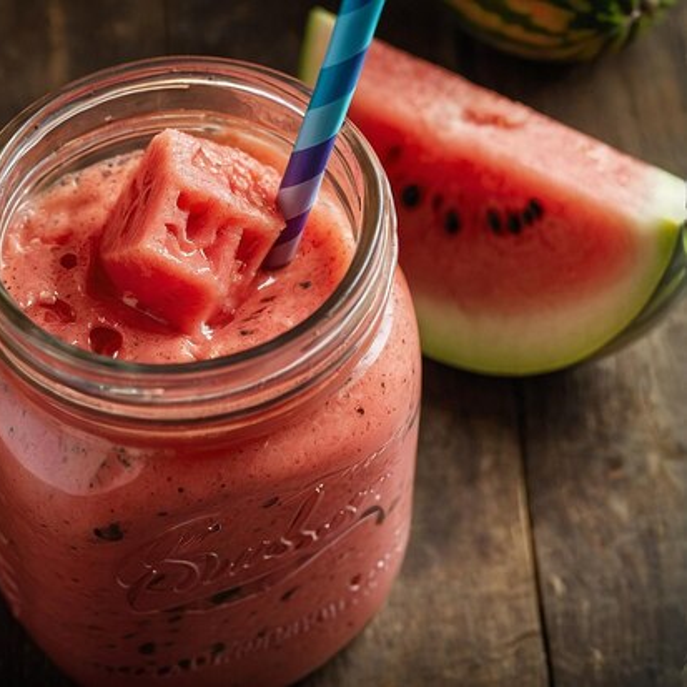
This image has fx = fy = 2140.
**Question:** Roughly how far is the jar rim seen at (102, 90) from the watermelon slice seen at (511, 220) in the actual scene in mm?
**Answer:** 143 millimeters.

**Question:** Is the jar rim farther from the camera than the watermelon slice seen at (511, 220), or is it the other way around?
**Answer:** The watermelon slice.

